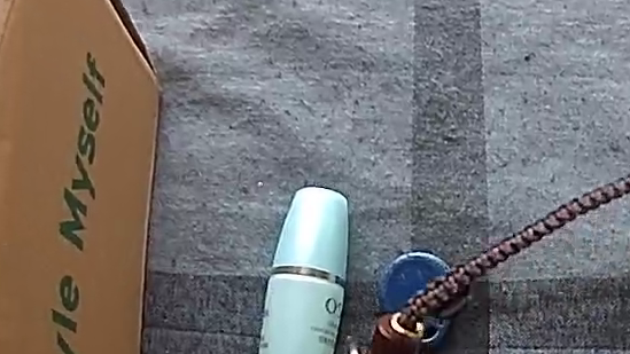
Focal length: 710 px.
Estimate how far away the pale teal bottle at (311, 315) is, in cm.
23.4
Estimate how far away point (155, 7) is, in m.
0.302
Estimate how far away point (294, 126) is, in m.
0.271
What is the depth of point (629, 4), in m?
0.284
